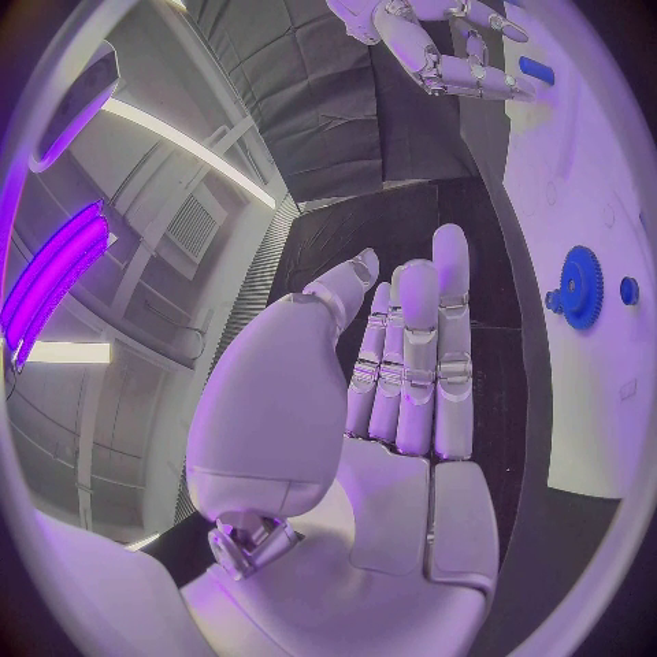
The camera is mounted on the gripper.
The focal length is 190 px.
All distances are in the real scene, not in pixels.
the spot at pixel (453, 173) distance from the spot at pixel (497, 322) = 26in
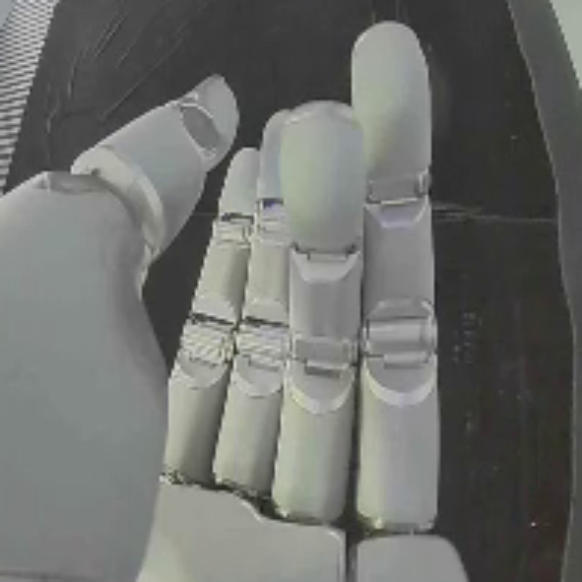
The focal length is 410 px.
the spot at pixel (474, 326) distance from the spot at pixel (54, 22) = 52in
